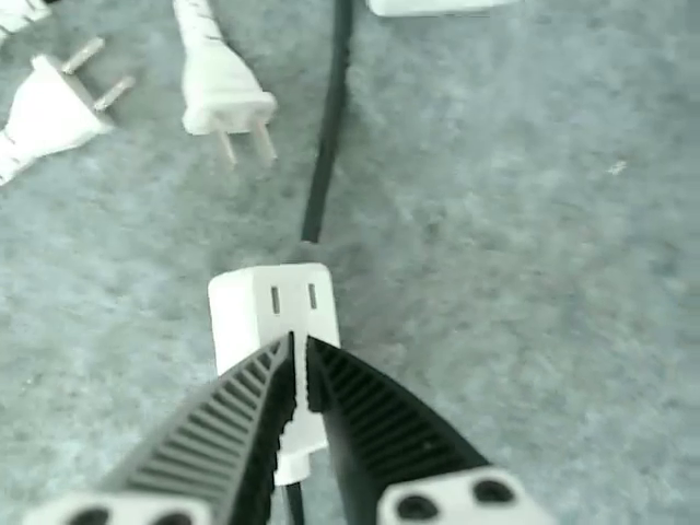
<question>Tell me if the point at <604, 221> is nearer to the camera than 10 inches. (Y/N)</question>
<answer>Y</answer>
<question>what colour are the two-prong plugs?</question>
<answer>The plugs are white.</answer>
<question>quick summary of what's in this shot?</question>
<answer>A gripper with dark ridged fingers is over a white two-slot outlet block on a mottled grey-green surface, with two-prong plugs, a dark cable and part of another white object further up.</answer>
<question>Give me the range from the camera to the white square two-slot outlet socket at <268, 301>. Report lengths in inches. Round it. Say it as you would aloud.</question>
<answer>five inches</answer>
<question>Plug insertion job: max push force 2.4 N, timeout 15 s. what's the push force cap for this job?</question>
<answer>The push force is capped at 2.4 N.</answer>
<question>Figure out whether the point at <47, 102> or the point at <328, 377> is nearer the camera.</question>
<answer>the point at <328, 377></answer>
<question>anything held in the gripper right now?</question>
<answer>No, the fingertips are nearly together with nothing visibly held between them, just in front of the outlet block.</answer>
